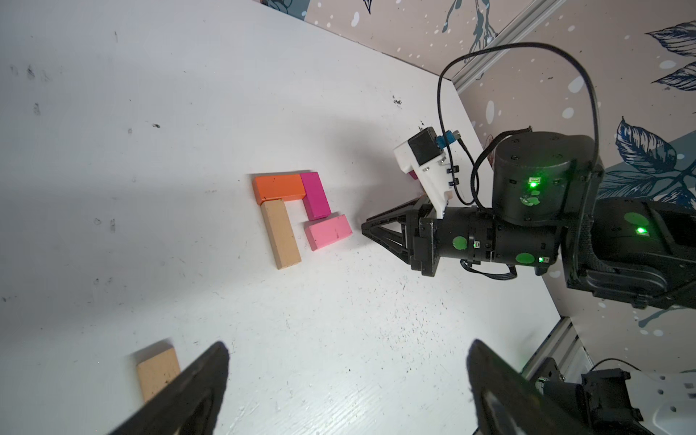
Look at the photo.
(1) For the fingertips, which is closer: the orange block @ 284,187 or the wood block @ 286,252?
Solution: Of the orange block @ 284,187 and the wood block @ 286,252, the one the claw is nearest to is the wood block.
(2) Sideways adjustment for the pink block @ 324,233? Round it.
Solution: Measured sideways from the fingers, the position of the pink block @ 324,233 is 3 cm to the left.
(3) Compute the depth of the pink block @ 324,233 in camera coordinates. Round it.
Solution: The camera sees the pink block @ 324,233 at a depth of 31 cm.
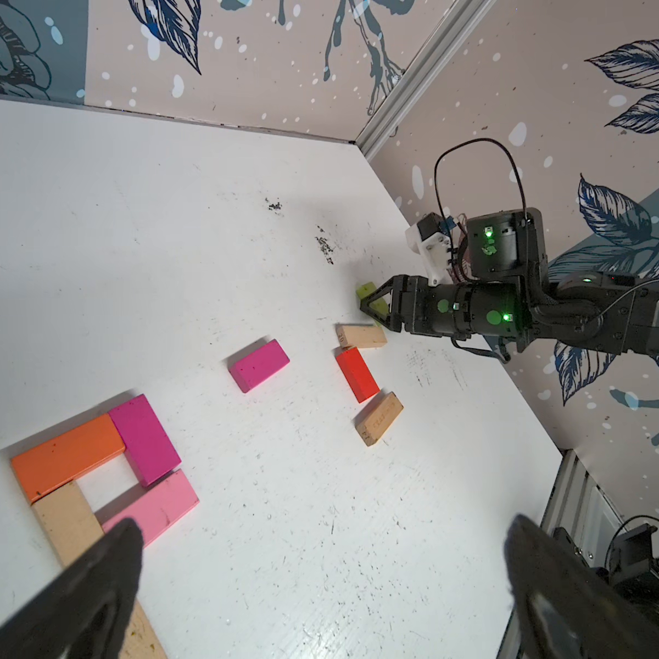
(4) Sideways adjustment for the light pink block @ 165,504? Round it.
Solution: Measured sideways from the fingers, the position of the light pink block @ 165,504 is 11 cm to the left.
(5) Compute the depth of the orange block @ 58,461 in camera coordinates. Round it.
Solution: The camera sees the orange block @ 58,461 at a depth of 24 cm.
